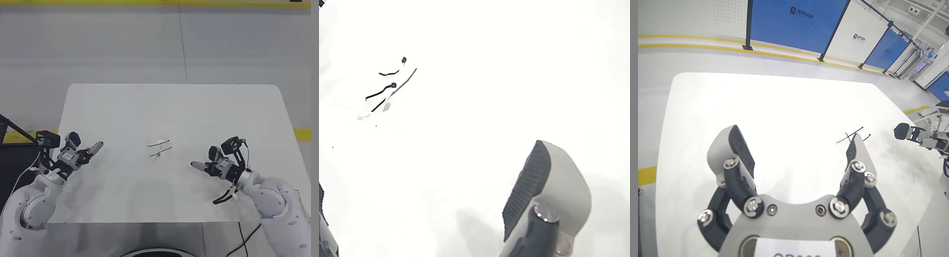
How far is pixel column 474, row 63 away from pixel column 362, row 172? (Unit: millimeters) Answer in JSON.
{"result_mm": 178}

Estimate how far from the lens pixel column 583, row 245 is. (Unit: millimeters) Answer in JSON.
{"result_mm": 155}

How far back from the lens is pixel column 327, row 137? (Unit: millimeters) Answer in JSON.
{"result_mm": 278}

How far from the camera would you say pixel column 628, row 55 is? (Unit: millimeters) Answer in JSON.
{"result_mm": 199}

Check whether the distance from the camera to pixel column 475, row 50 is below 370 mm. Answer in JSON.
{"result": true}

